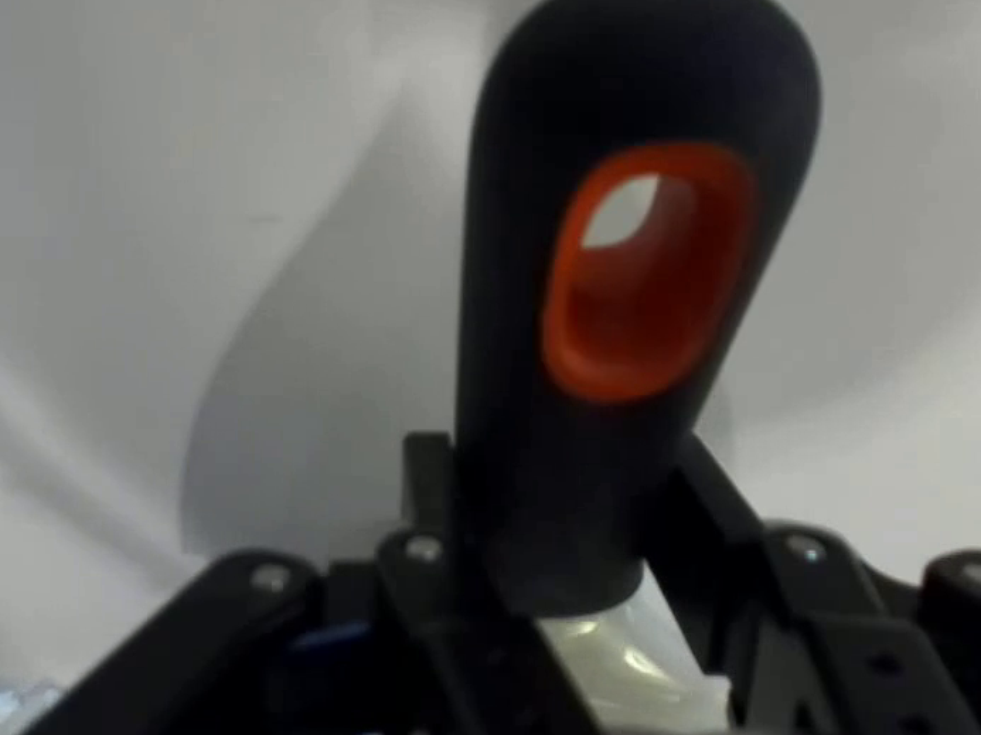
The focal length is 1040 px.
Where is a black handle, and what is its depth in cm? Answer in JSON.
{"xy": [650, 81], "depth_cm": 10.4}
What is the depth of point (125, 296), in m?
0.227
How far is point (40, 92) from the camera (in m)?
0.194
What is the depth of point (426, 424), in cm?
25.6
